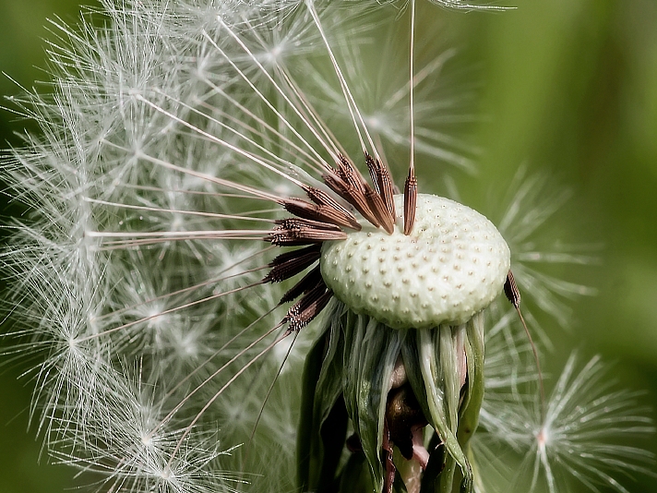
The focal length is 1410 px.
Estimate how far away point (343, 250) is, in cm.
8.6
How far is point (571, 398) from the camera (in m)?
0.113
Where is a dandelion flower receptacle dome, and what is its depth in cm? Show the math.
Location: (420, 267)
Edges: (324, 279), (507, 255)
Apparent span = sqrt((507 - 324)^2 + (279 - 255)^2) = 185 px
Actual span ≈ 1.1 cm
Depth = focal length * actual span / apparent span = 1410 * 1.1 / 185 = 8.4 cm
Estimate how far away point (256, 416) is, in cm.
11.2
